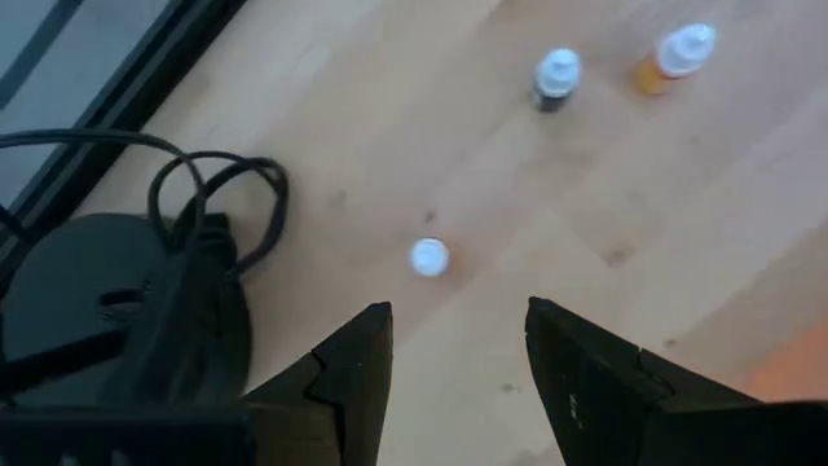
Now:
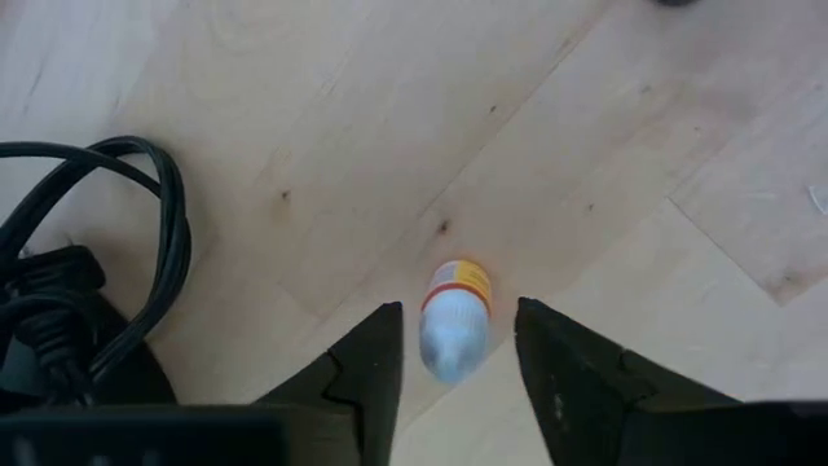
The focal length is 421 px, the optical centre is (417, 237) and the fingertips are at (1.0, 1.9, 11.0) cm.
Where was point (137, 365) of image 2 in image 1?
[236, 298]
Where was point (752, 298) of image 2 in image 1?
[596, 265]
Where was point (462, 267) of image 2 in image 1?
[436, 243]
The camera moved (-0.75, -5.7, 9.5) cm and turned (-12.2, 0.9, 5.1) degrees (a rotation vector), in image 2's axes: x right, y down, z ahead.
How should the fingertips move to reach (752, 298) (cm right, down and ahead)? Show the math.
In image 1: (596, 265)
Lens distortion: small
Without the rotation = (596, 265) rotated by (12.2, -0.9, -5.1) degrees = (588, 159)
Parallax in x = 588 - 752 = -164 px
Pixels from centre = 588 - 417 = 171 px
Depth = (focal length * move right - pixels from centre * move ahead) / parallax = (421 * (-0.75) - 171 * 9.5) / (-164) = (-315.75 - 1624.5) / (-164) = -1940.25 / (-164) = 11.8 cm
Right of the camera = (x - centre x) * depth / focal length = (752 - 417) * 11.8 / 421 = 9.4 cm
Down from the camera = (y - centre y) * depth / focal length = (298 - 237) * 11.8 / 421 = 1.7 cm
From the fingertips = (right, down, depth) - fingertips = (9.4, 1.7, 11.8) - (1.0, 1.9, 11.0) = (8.4, -0.2, 0.8) cm
Would the fingertips close on that exact spot? no
